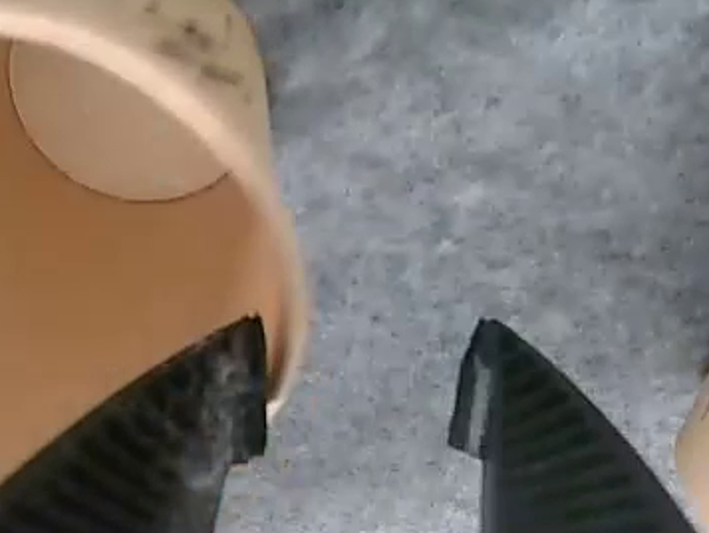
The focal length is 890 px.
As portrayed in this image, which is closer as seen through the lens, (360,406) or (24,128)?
(24,128)

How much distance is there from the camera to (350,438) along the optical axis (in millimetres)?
241

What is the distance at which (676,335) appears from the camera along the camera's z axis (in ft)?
0.71

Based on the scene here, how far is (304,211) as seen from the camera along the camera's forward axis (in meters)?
0.20

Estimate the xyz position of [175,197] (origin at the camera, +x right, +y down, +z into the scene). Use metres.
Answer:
(-0.040, -0.015, 0.200)

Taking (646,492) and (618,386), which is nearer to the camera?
(646,492)

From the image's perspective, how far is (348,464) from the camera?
24.6 centimetres

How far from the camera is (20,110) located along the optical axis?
0.19 meters

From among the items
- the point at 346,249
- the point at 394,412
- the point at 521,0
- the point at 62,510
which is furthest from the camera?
the point at 394,412

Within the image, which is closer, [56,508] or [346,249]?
[56,508]

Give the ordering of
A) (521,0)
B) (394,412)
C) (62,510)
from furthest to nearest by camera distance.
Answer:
(394,412) → (521,0) → (62,510)

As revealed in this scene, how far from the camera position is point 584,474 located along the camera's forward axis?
102 mm

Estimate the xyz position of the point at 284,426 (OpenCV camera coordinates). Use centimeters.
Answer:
(-1.8, 4.2, 23.9)

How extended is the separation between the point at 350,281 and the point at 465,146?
0.143ft

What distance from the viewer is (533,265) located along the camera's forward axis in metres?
0.21

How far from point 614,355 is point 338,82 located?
3.79 inches

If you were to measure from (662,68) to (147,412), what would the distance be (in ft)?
0.41

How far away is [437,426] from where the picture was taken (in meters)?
0.24

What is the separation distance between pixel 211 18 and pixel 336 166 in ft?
0.17

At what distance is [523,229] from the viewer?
0.20 meters

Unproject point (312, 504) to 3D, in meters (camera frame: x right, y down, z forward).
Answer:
(-0.012, 0.066, 0.255)

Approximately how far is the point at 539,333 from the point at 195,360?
118 millimetres

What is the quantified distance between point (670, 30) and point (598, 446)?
0.10 m
